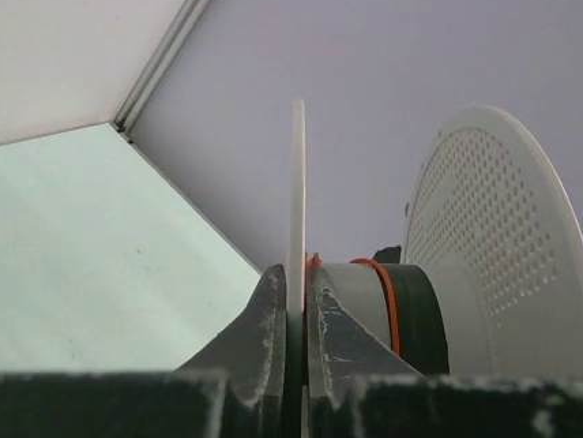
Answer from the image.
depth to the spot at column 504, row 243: 15 centimeters
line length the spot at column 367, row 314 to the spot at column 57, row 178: 73 centimeters
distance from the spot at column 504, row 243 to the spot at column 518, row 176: 2 centimeters
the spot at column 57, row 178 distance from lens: 79 centimeters
